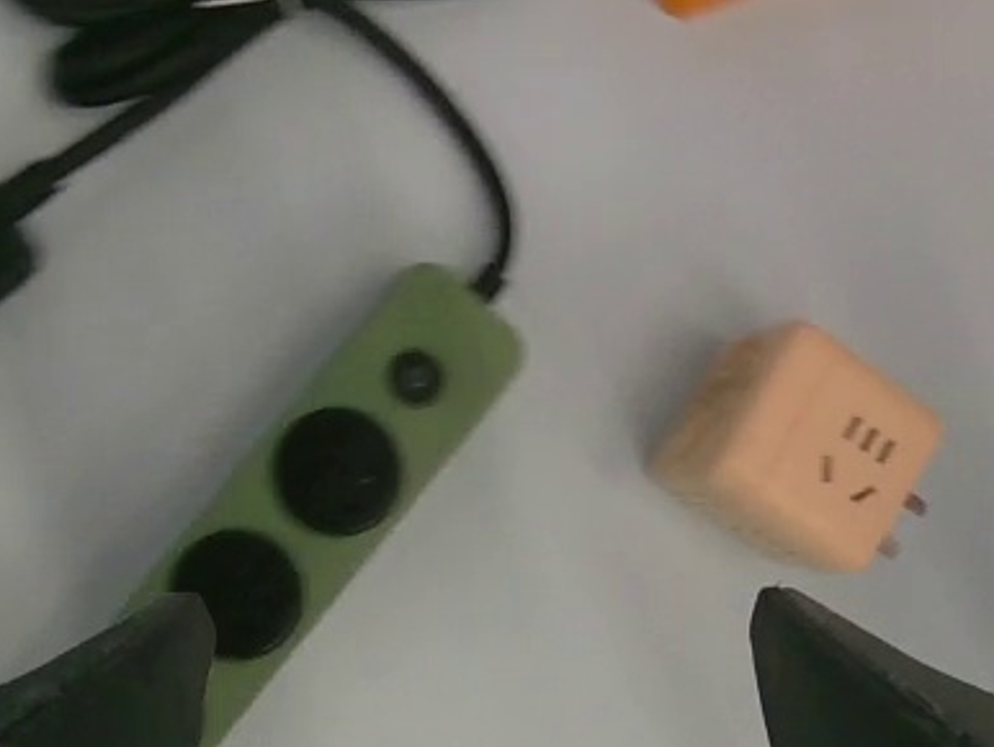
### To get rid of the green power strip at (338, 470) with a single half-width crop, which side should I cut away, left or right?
left

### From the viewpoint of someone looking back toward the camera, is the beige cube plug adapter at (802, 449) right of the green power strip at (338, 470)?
no

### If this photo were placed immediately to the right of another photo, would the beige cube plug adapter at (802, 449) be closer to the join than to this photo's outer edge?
no

